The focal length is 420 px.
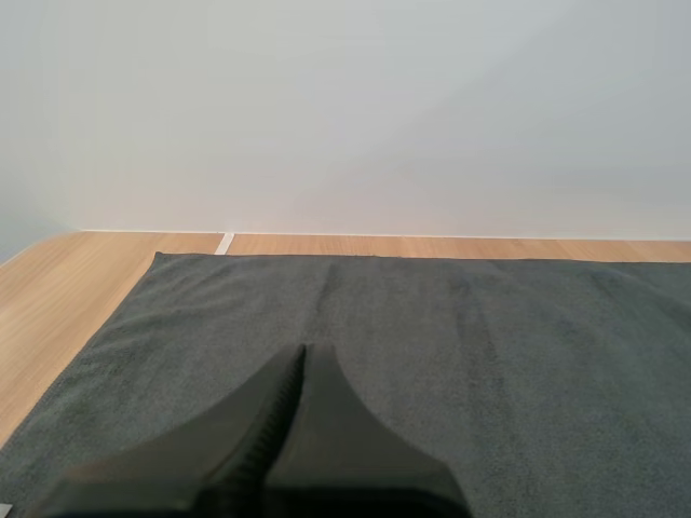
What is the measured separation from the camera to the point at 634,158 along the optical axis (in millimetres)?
444

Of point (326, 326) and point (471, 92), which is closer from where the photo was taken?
point (326, 326)

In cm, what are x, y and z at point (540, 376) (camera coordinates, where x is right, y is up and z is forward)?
(13.5, -8.6, 29.9)

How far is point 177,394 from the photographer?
28.4cm

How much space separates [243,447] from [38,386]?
308 millimetres

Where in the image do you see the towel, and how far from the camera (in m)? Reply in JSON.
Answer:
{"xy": [455, 345], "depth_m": 0.326}

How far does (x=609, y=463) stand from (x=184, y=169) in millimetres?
452

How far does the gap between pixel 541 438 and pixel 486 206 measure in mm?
281

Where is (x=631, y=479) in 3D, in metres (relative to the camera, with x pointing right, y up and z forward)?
(0.157, -0.127, 0.235)

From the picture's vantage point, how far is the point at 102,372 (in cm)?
30.0

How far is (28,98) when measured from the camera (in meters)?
0.420

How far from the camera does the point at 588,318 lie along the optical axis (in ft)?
1.190

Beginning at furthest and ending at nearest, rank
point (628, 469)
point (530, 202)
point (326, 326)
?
1. point (530, 202)
2. point (326, 326)
3. point (628, 469)

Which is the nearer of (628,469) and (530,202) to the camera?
(628,469)

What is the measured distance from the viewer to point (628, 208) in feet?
1.556

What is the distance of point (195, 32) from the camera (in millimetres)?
387

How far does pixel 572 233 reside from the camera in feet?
1.613

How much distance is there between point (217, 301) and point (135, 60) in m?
0.247
